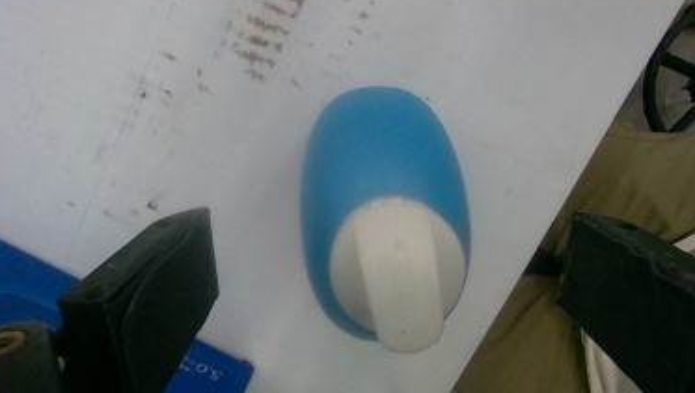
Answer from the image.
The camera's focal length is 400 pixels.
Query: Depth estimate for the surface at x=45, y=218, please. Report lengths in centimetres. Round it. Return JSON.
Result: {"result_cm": 28}
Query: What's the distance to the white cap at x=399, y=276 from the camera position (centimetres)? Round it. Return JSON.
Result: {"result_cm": 9}
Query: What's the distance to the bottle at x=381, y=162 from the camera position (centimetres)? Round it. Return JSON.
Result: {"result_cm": 11}
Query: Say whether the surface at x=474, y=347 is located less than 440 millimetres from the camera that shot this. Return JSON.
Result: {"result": true}
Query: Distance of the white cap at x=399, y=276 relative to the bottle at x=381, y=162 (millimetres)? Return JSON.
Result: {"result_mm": 34}
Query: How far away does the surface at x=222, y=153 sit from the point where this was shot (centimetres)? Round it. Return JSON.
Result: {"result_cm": 28}
